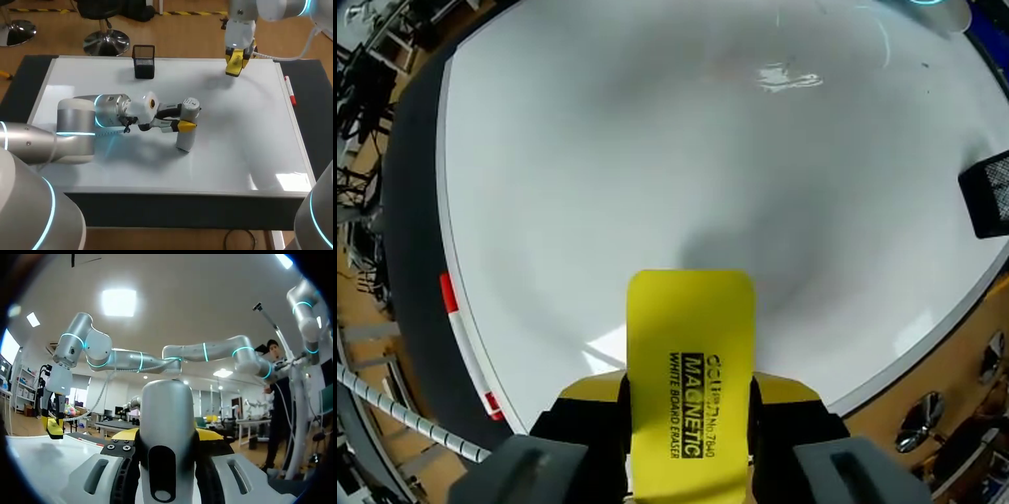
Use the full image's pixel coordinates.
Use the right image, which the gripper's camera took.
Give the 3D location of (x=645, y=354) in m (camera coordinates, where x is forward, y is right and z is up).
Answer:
(0.095, -0.010, -0.037)

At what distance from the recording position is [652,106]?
0.19m

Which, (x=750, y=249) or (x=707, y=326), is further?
(x=750, y=249)

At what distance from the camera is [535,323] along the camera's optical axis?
183mm

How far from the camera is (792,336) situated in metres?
0.17

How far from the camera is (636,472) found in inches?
3.30

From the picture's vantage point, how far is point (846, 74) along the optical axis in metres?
0.17

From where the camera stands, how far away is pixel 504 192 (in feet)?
0.64

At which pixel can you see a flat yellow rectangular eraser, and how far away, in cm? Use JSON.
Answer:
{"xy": [690, 354], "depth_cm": 9.4}

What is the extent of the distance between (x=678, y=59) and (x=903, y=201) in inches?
8.59

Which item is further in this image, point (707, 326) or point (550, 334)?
point (550, 334)

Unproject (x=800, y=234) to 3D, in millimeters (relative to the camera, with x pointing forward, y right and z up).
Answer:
(170, 84, 12)

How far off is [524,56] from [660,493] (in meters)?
0.36

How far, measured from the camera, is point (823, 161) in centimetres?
17.2

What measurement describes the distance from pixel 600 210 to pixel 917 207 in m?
0.25

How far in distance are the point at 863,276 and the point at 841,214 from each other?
0.157 feet

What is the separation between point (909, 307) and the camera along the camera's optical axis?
0.16 metres

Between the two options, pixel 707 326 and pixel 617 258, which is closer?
pixel 707 326
